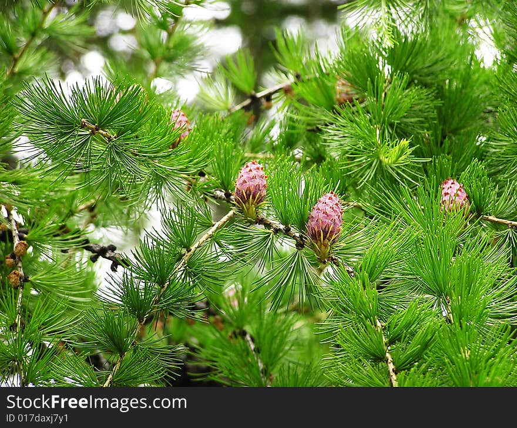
In the real world, the longest dimension of the young pink cone seen at [325, 225] is about 2.6 cm.
The true width of the young pink cone seen at [325, 225] is 1.3 cm.
The pine branch seen at [20, 286] is roughly 0.4 cm across.
